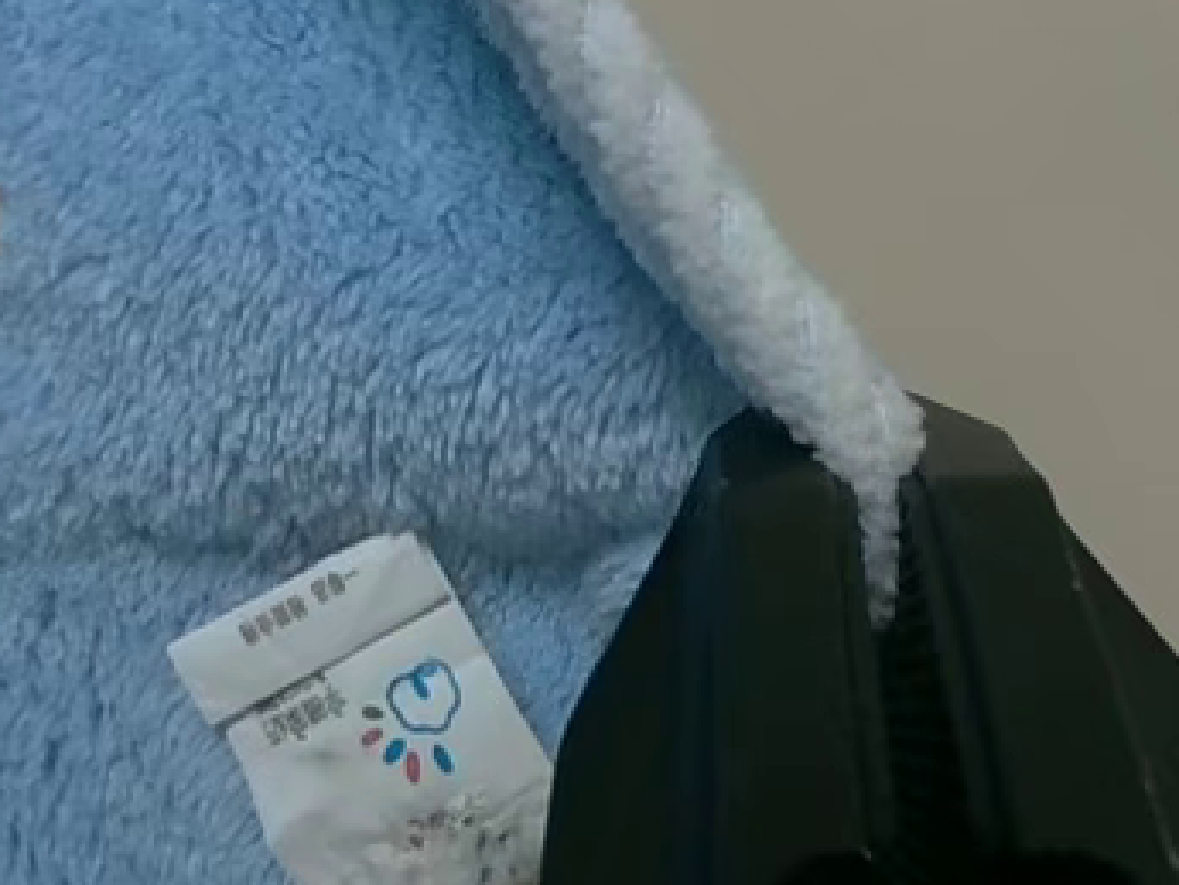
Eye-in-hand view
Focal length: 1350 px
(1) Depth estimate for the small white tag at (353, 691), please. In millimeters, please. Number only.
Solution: 99
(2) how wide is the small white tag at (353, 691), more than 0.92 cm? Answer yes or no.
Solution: yes
